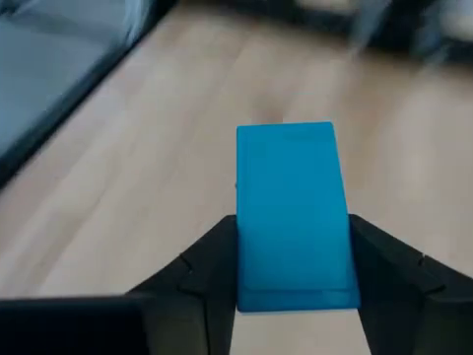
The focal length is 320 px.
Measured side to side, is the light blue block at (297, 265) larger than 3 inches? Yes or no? no
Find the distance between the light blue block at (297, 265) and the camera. approximately 8.5 centimetres
